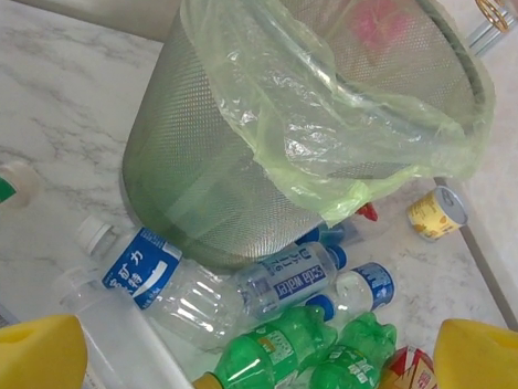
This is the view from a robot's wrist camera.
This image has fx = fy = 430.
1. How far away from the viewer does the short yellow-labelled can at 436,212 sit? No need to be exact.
roughly 0.68 m
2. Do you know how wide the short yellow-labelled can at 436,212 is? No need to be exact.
roughly 0.09 m
